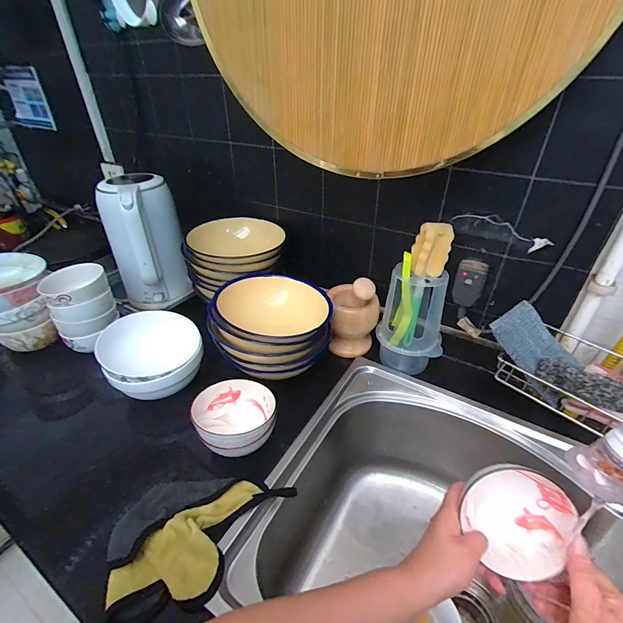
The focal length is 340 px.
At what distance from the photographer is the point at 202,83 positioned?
71.8 centimetres

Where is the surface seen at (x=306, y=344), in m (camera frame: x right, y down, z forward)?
(-0.007, 0.050, 0.532)

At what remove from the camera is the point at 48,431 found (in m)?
0.74

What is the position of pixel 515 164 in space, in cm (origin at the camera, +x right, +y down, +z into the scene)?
(28.0, -20.2, 47.2)

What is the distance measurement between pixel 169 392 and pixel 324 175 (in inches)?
18.10

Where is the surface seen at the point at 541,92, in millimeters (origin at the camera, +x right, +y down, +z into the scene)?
(236, -225, 353)

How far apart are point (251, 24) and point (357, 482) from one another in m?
0.70

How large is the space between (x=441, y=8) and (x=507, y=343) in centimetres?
37.2

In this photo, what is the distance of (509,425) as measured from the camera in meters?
0.56

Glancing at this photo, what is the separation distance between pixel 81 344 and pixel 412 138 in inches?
25.13

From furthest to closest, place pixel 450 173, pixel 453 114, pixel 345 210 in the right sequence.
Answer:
pixel 345 210
pixel 450 173
pixel 453 114

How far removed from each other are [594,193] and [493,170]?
0.12m

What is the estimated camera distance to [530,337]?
440 millimetres

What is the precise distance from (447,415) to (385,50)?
518mm

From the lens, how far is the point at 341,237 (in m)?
0.67

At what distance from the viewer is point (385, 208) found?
606 millimetres

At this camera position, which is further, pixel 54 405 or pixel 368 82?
pixel 54 405

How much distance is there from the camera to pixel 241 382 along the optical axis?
1.720 ft

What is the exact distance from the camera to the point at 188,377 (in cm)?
55.7

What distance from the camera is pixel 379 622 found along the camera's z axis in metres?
0.31

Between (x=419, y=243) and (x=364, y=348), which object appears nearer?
(x=419, y=243)

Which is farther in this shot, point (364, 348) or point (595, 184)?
point (364, 348)

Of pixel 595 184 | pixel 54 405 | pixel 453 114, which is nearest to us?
pixel 453 114
